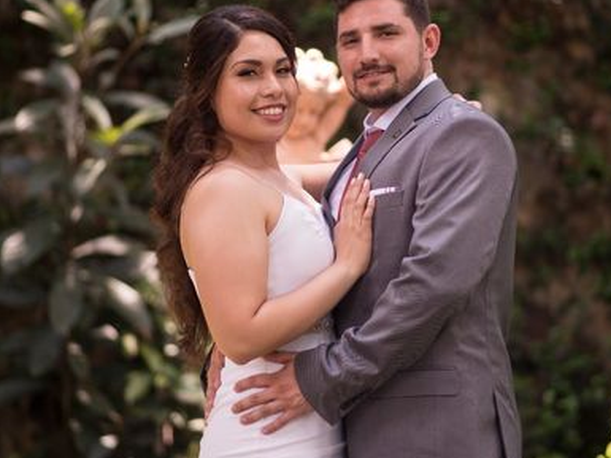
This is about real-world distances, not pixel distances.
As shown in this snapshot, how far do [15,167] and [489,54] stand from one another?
238 centimetres

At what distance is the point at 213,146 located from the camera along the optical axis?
2.54m

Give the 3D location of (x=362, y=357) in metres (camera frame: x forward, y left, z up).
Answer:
(2.32, -0.11, -0.24)

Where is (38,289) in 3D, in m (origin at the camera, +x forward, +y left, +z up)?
(5.22, 1.10, -0.25)

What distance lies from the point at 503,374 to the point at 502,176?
0.40 metres

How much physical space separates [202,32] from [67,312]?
2615 mm

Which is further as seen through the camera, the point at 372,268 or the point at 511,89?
the point at 511,89

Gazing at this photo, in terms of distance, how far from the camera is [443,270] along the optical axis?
2307 mm

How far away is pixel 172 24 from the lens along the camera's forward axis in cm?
524

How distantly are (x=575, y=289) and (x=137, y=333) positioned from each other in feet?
7.10

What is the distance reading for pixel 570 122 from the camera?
609 cm

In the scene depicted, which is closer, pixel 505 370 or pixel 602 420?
pixel 505 370

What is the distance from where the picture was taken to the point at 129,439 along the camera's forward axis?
5319 millimetres

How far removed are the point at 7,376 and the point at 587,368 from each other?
2.72 meters

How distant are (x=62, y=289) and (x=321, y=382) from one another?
2.83 meters

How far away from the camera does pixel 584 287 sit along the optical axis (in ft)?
19.9

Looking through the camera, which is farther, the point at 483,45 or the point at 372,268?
the point at 483,45

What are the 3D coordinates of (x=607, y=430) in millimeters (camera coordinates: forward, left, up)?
(5794, -1410, -943)

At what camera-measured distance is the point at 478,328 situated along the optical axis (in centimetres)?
243

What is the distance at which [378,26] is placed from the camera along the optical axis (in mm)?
2515

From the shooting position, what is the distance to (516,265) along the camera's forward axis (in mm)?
5988
